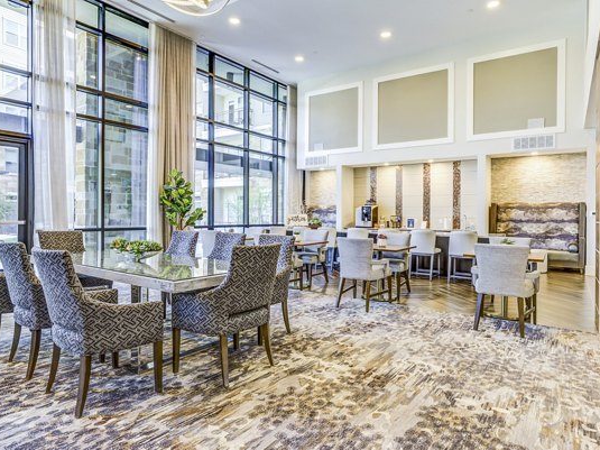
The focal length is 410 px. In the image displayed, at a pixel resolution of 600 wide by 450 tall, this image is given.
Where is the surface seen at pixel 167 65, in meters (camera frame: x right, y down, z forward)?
(-2.62, -3.15, 8.03)

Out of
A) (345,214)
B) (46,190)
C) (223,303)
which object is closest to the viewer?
(223,303)

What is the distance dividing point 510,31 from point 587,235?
4.37 meters

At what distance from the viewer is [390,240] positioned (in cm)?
689

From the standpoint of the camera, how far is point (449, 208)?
9932mm

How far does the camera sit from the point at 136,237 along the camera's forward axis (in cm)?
780

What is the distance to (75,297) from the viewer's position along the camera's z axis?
2.42m

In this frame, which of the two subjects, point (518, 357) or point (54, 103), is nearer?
point (518, 357)

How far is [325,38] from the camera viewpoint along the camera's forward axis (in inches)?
340

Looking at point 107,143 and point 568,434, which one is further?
point 107,143

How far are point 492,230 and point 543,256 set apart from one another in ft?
15.2

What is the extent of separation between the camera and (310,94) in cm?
1136

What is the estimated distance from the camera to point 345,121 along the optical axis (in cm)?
1069

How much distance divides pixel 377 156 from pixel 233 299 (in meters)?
7.94

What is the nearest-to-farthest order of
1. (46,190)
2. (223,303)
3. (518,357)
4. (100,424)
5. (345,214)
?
(100,424) < (223,303) < (518,357) < (46,190) < (345,214)

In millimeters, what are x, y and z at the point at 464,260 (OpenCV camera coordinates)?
(3216, 701, 8071)

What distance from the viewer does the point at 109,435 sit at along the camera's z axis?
2220 mm

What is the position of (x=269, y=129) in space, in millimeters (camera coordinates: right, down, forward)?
(-830, -2597, 11132)

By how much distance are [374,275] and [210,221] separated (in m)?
5.22

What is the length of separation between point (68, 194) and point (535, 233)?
9.27 meters

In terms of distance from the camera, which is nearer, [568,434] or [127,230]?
[568,434]

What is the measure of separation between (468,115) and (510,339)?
621cm

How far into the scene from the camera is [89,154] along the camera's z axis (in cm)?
703
